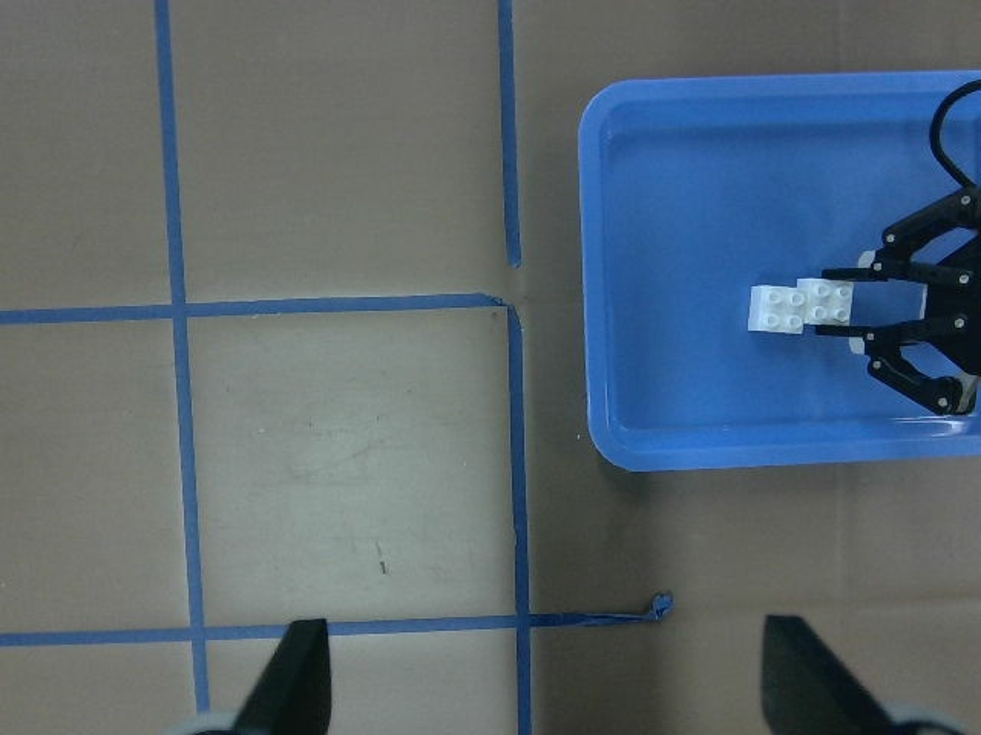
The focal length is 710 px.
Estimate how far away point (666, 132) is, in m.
0.51
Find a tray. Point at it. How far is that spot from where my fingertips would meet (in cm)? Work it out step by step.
Where the fingertips would meet: at (549, 624), depth ≈ 16.0 cm
Tray: at (730, 184), depth ≈ 51.1 cm
Forward = object depth − fingertip depth = 51.1 − 16.0 = 35.1 cm
Right of the fingertips ≈ 15.6 cm
Down from the fingertips ≈ -19.0 cm
Total distance = √(forward² + right² + down²) = √(35.1² + 15.6² + (-19.0)²) = 42.9 cm
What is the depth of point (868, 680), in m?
0.54
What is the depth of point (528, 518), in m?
0.53
